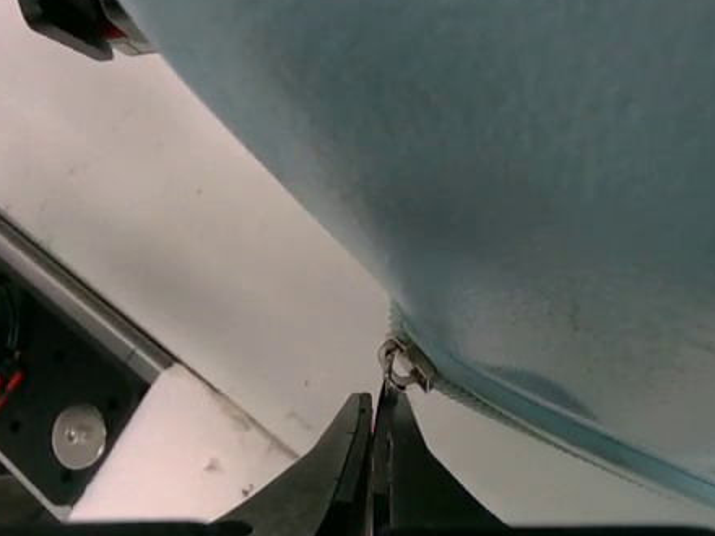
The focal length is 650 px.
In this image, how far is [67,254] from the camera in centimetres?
33.2

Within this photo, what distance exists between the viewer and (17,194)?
35.2 centimetres

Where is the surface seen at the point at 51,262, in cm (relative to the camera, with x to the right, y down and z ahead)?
(-15.5, -0.2, 33.7)

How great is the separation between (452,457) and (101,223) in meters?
0.207

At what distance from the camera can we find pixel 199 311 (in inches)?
11.71

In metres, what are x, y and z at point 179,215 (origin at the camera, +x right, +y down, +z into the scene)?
(-0.084, -0.024, 0.313)

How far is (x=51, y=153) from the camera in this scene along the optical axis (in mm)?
350

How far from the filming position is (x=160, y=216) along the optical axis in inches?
12.46

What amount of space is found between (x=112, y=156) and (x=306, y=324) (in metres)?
0.140

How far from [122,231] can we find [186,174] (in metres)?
0.043

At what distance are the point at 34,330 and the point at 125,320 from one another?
0.048m

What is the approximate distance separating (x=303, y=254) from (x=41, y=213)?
152 mm

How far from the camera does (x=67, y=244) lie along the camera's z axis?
1.094ft

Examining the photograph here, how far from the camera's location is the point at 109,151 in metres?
0.336

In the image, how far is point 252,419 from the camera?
277mm

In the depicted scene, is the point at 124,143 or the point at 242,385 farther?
the point at 124,143

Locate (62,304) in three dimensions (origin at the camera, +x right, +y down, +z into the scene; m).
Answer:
(-0.145, 0.018, 0.324)

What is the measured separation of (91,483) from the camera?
29.7cm

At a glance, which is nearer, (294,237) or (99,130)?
(294,237)

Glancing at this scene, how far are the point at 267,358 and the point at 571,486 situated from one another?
136 mm
